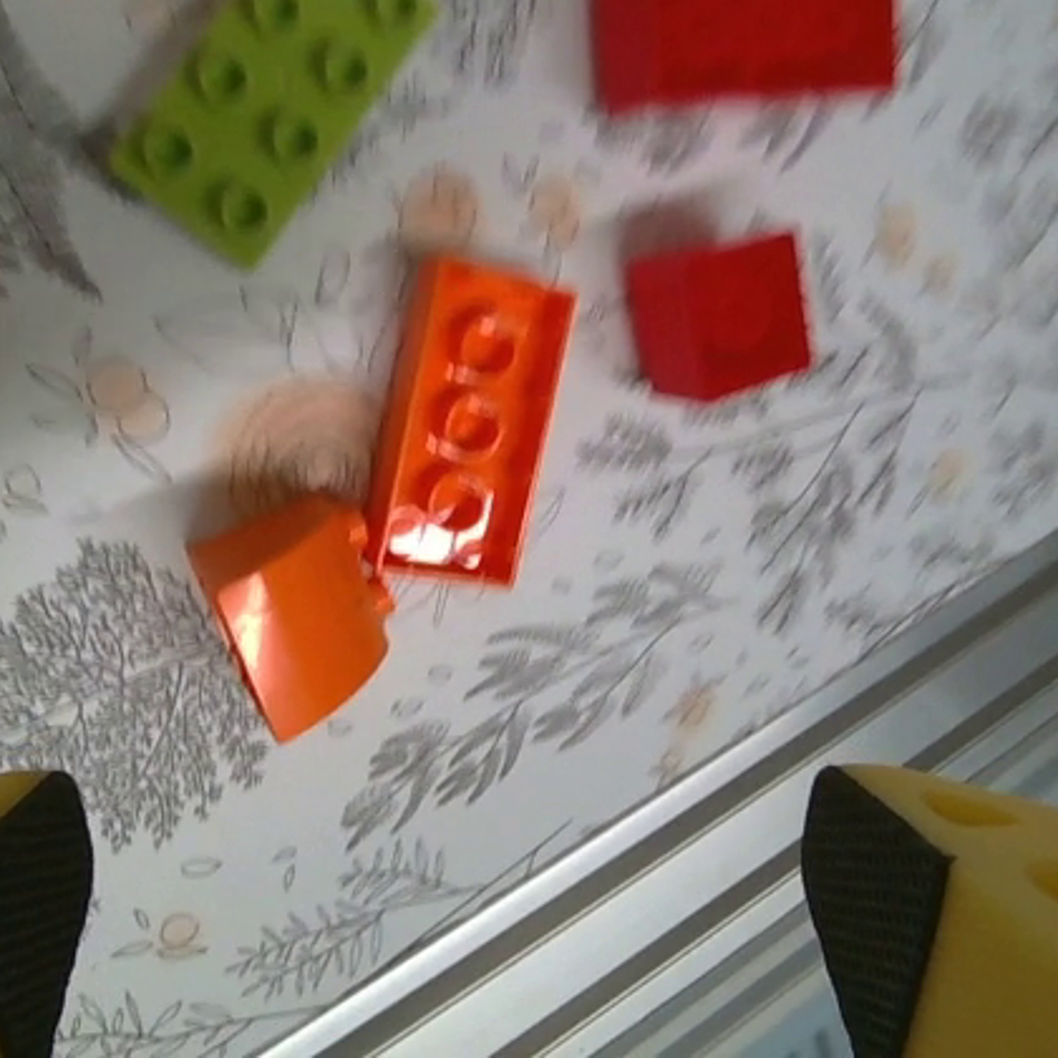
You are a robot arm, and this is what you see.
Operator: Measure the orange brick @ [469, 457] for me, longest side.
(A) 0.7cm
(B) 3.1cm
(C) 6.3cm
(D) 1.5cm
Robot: (C)
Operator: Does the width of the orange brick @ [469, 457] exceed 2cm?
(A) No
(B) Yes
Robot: (B)
